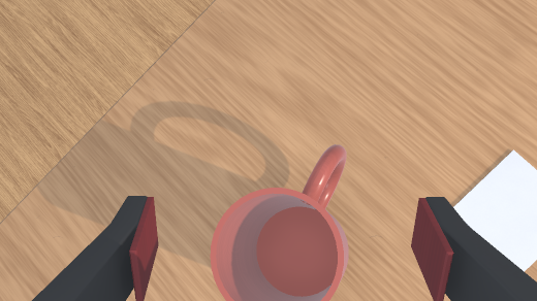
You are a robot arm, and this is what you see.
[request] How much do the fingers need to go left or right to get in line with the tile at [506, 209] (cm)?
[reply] 15.3 centimeters to the right.
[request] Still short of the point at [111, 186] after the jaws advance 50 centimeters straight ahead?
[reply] No.
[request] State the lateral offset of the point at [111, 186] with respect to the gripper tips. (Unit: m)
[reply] 0.121 meters to the left.
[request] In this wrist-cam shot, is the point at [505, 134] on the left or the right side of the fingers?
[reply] Right.
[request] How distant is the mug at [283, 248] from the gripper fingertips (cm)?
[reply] Approximately 19.2 centimeters.
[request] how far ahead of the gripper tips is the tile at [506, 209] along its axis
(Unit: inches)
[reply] Approximately 5.5 inches.
